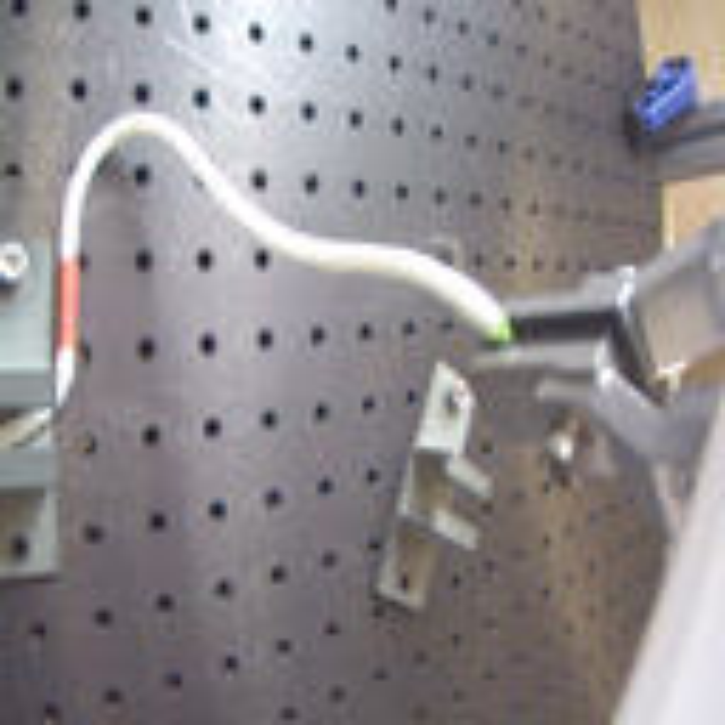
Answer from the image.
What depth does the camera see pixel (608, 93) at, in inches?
15.6 inches
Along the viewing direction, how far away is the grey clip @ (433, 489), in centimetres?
28.7 centimetres
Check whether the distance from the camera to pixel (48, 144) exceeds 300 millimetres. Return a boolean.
false
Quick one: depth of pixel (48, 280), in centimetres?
18.5 centimetres
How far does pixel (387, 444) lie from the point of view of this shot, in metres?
0.278 metres
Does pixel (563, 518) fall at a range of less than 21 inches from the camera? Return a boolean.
true
